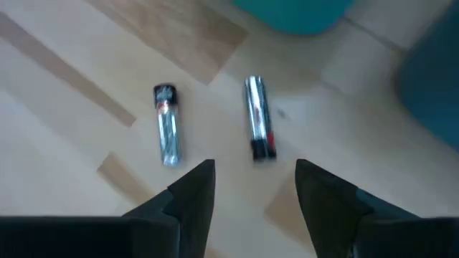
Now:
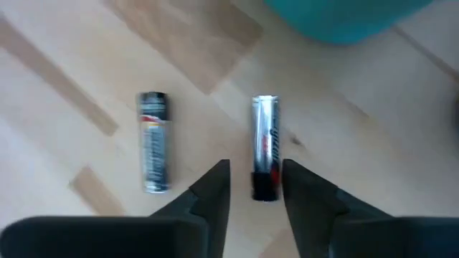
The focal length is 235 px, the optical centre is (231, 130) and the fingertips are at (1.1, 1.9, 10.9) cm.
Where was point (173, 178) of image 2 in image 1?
[185, 153]
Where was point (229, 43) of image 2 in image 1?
[220, 44]
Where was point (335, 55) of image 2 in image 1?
[306, 45]
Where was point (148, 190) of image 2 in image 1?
[166, 163]
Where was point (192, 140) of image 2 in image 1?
[198, 122]
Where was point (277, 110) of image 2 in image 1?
[263, 88]
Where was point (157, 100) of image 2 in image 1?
[167, 89]
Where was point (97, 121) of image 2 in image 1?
[117, 115]
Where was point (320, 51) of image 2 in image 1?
[294, 43]
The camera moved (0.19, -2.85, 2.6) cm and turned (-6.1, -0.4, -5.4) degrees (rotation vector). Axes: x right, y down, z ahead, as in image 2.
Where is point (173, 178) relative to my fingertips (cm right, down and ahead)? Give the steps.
Same point in image 1: (185, 153)
Lens distortion: small
With the camera's turn undone = (185, 153) rotated by (6.1, 0.4, 5.4) degrees = (186, 124)
Disparity in y = 124 - 178 = -54 px
Pixels from centre = 124 - 130 = -6 px
Depth = (focal length * move down - pixels from centre * move ahead) / disparity = (235 * (-2.85) - (-6) * 2.6) / (-54) = (-669.75 - (-15.6)) / (-54) = -654.15 / (-54) = 12.1 cm
Right of the camera = (x - centre x) * depth / focal length = (173 - 231) * 12.1 / 235 = -3.0 cm
Down from the camera = (y - centre y) * depth / focal length = (178 - 130) * 12.1 / 235 = 2.5 cm
Offset = (right, down, depth) - fingertips = (-3.0, 2.5, 12.1) - (1.1, 1.9, 10.9) = (-4.1, 0.6, 1.2) cm
If I closed now, would that point be between the fingertips? maybe
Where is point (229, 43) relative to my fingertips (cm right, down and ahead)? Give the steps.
Same point in image 1: (220, 44)
Lens distortion: small
With the camera's turn undone = (220, 44) rotated by (6.1, 0.4, 5.4) degrees = (231, 14)
Disparity in y = 14 - 43 = -29 px
Pixels from centre = 14 - 130 = -116 px
Depth = (focal length * move down - pixels from centre * move ahead) / disparity = (235 * (-2.85) - (-116) * 2.6) / (-29) = (-669.75 - (-301.6)) / (-29) = -368.15 / (-29) = 12.7 cm
Right of the camera = (x - centre x) * depth / focal length = (229 - 231) * 12.7 / 235 = -0.1 cm
Down from the camera = (y - centre y) * depth / focal length = (43 - 130) * 12.7 / 235 = -4.7 cm
Offset = (right, down, depth) - fingertips = (-0.1, -4.7, 12.7) - (1.1, 1.9, 10.9) = (-1.2, -6.6, 1.8) cm
If I closed now, would that point be between the fingertips? no
